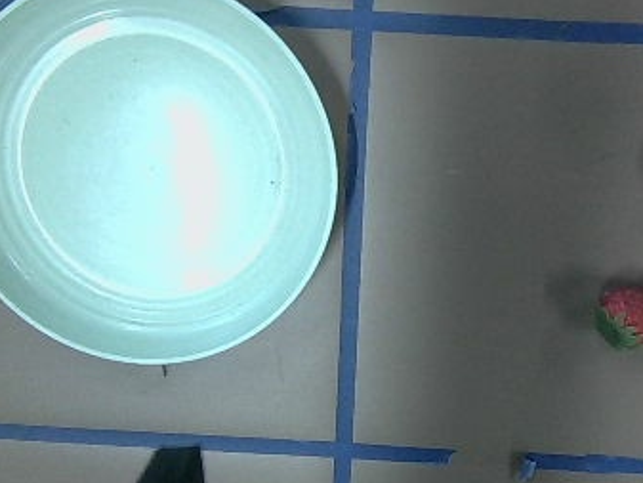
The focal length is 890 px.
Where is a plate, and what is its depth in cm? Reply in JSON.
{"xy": [138, 151], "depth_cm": 45.4}
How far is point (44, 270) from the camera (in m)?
0.47
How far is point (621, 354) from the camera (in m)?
0.48
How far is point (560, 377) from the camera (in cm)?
48.8
